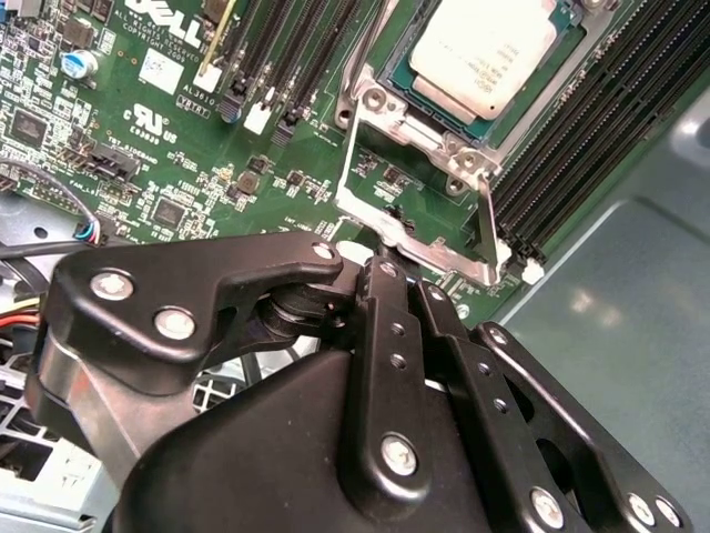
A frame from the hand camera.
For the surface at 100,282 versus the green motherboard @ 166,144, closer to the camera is the surface at 100,282.
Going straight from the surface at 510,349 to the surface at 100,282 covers 96 millimetres.
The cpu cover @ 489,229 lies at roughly 181 millimetres from the camera.
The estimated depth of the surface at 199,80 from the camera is 143 millimetres.
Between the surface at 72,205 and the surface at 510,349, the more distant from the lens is the surface at 72,205.
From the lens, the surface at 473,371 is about 92 millimetres away.
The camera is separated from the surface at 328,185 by 188 millimetres.
